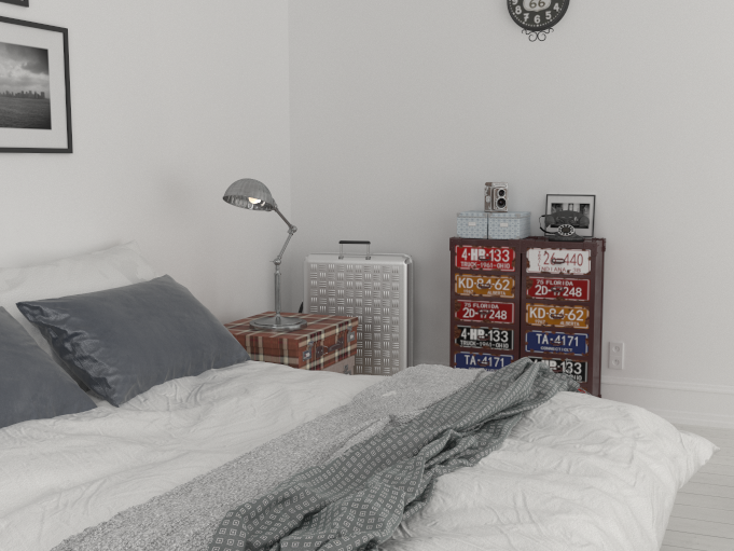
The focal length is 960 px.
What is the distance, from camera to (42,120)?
3.68m

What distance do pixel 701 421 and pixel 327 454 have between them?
290 cm

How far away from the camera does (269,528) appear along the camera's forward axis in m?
1.95

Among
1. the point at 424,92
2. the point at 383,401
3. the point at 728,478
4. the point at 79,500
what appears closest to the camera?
the point at 79,500

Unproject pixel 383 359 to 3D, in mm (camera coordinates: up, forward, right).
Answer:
(-455, 5170, 88)

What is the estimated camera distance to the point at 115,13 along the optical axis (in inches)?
160

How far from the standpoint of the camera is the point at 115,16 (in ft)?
13.3

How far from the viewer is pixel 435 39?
5.13 metres

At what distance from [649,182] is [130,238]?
2.54 m

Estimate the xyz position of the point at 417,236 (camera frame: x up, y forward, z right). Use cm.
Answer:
(22, 530, 28)

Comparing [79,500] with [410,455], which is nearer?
[79,500]

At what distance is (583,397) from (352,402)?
2.66ft

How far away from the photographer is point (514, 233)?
4801mm

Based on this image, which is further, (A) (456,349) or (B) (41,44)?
(A) (456,349)

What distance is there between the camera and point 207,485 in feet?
7.51

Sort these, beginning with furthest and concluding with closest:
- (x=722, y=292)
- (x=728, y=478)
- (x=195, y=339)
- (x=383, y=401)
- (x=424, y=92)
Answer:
(x=424, y=92) > (x=722, y=292) > (x=728, y=478) > (x=195, y=339) > (x=383, y=401)

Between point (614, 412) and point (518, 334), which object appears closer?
point (614, 412)

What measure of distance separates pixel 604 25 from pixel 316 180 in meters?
1.80

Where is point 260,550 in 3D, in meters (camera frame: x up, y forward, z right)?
(-0.54, 1.90, -0.21)

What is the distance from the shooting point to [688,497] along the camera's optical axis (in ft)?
12.4

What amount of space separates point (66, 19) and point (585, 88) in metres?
2.53

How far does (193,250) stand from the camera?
4681 mm

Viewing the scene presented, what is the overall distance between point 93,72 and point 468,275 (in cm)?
208
